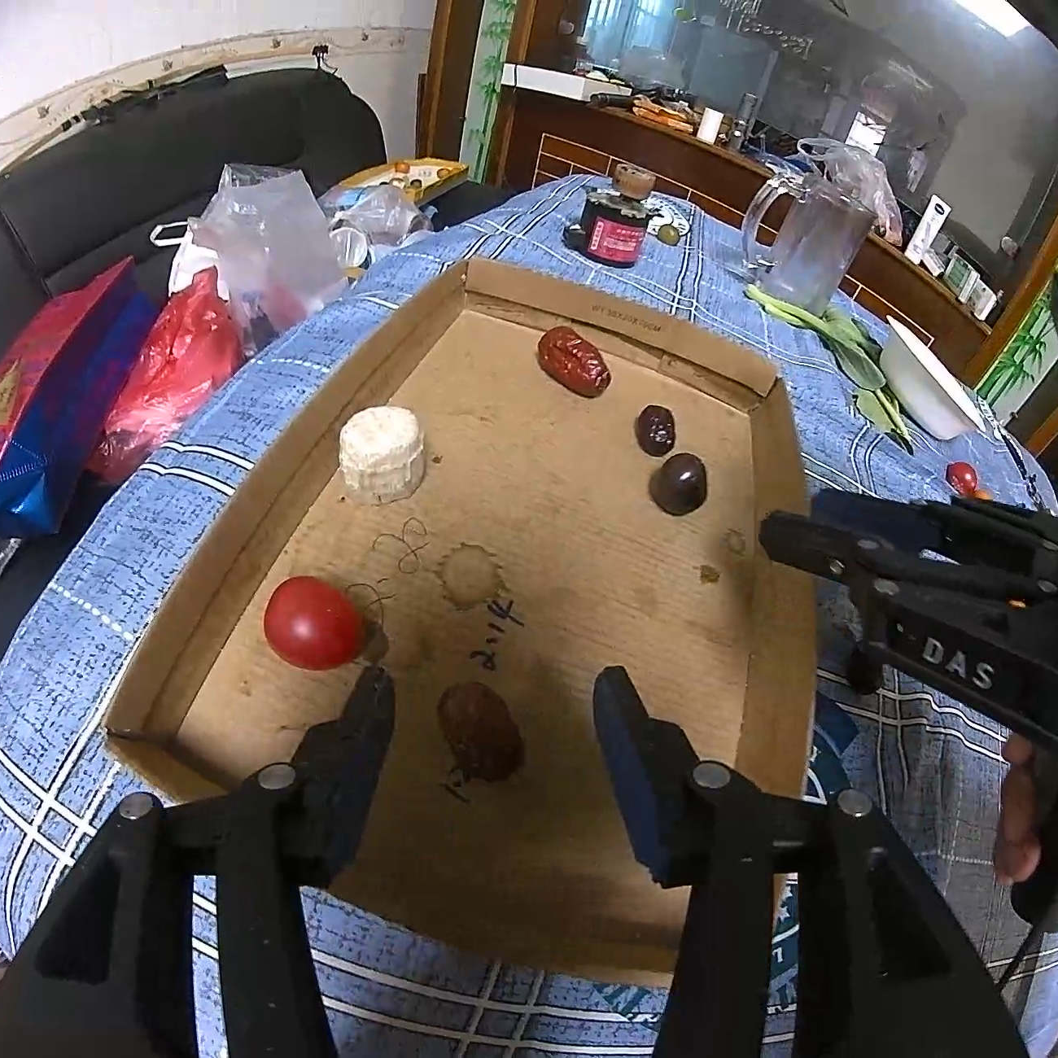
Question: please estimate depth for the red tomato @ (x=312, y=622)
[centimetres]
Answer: That's 14.2 centimetres.

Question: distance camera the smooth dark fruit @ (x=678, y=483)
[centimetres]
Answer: Maybe 20.6 centimetres.

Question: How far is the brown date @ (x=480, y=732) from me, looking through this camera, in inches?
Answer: That's 5.5 inches.

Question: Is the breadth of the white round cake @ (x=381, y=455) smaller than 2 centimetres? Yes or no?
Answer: No.

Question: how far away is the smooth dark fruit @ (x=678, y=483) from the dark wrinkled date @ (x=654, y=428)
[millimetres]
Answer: 37 millimetres

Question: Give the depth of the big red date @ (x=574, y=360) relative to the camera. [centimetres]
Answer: Maybe 24.4 centimetres.

